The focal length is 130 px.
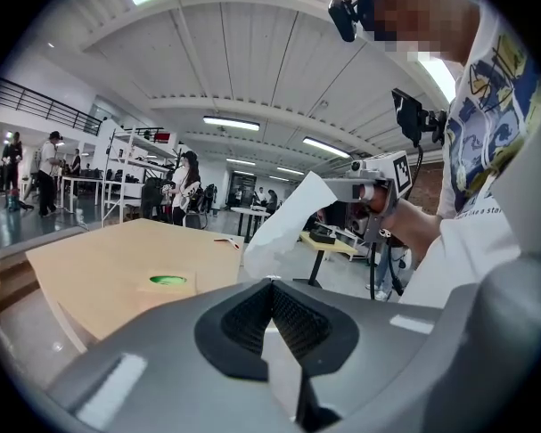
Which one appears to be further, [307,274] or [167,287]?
[307,274]

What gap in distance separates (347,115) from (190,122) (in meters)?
3.787

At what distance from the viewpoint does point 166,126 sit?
2665mm

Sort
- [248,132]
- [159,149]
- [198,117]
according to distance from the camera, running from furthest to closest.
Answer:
1. [248,132]
2. [198,117]
3. [159,149]

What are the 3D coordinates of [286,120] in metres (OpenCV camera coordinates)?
(0.304, -1.816, 2.218)

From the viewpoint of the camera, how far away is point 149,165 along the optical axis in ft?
6.787

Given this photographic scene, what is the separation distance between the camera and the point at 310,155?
424.1 cm

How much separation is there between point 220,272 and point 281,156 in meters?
4.740

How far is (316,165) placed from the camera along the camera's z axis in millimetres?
4521

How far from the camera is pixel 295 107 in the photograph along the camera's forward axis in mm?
2030

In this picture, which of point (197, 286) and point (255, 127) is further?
point (255, 127)

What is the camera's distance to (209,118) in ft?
7.138

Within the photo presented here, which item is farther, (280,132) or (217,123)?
(280,132)

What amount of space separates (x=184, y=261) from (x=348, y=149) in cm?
407.9

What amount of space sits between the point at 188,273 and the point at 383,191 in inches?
20.46

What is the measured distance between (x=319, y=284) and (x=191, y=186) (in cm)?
220.3

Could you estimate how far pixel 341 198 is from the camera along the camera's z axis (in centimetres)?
17.2

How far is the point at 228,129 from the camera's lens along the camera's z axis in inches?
129.36

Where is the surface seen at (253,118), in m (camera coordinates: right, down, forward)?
(-0.376, -2.192, 2.581)

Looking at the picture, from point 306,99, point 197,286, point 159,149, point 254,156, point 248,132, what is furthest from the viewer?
point 254,156

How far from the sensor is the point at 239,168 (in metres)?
4.911

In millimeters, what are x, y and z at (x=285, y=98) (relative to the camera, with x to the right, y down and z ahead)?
(257, -2001, 1831)

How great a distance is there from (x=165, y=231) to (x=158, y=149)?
272.3 centimetres
